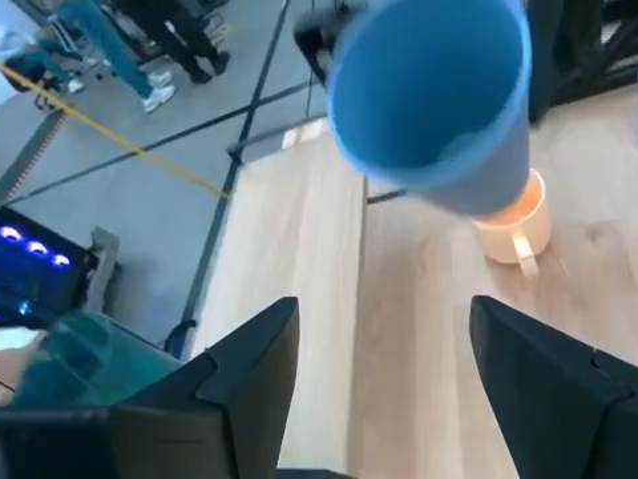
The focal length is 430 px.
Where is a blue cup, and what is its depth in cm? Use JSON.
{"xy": [431, 72], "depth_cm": 20.5}
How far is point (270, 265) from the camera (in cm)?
47.4
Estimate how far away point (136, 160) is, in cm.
336.0
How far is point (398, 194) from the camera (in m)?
0.650
